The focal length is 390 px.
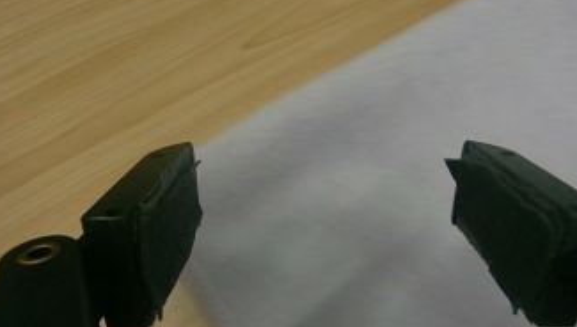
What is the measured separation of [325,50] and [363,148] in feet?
0.181

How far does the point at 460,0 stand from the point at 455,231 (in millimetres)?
124

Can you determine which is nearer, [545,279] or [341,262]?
[545,279]

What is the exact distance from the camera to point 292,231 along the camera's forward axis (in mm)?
139

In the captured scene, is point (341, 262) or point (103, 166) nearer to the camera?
point (341, 262)

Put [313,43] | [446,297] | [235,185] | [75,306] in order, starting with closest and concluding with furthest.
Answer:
1. [75,306]
2. [446,297]
3. [235,185]
4. [313,43]

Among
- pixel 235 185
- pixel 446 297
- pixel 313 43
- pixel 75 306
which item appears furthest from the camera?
pixel 313 43

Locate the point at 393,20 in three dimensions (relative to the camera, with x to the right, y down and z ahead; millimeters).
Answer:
(52, -70, 189)

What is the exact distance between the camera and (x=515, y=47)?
6.99 inches

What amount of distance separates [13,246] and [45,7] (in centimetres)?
12.9

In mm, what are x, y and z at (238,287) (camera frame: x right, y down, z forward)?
(-17, 42, 130)

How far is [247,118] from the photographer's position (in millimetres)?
164

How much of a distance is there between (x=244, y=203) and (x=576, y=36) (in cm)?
17.5

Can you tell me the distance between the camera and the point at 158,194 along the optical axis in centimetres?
7.8

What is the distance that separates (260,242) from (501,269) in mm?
80

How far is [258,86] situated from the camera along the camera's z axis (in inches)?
6.77

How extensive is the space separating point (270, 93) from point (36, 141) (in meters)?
0.100

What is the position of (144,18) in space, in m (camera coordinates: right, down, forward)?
(-0.072, -0.072, 0.196)

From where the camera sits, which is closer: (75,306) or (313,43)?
(75,306)

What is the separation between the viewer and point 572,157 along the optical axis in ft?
0.487

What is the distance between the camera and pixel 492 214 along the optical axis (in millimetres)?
84

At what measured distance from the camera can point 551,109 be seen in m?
0.160

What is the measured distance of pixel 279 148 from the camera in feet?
0.511
